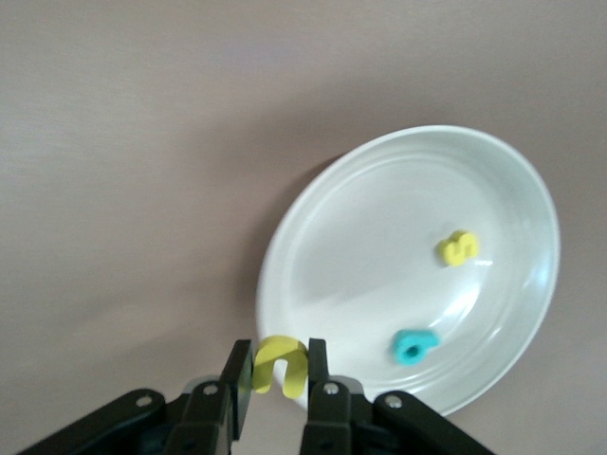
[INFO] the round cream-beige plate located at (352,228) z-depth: 22.6 cm.
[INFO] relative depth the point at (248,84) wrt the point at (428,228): -4.2 cm.
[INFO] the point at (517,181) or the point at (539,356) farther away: The point at (539,356).
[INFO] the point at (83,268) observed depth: 20.2 cm.
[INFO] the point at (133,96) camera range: 18.6 cm.
